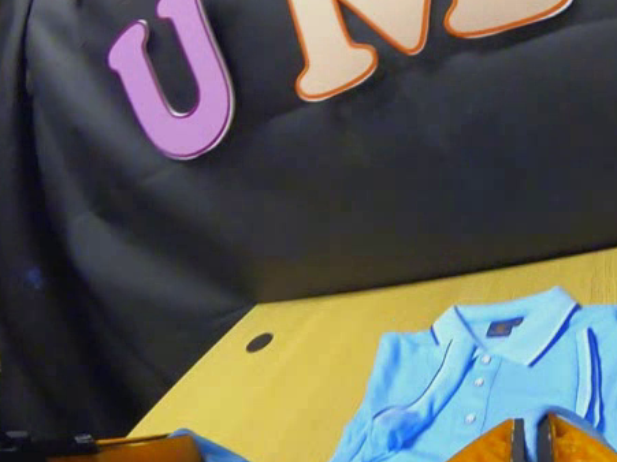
The distance between the lens and point (474, 52) is 17 inches.
The distance between the lens and point (565, 119) is 16 inches.
The distance between the lens and point (398, 443) is 13 inches.
The distance between the lens and point (427, 144) is 20 inches.
The distance between the lens and point (468, 71) is 17 inches.
The distance between the lens and point (422, 325) is 20 inches.
Looking through the camera, point (194, 289) is about 30 inches away.
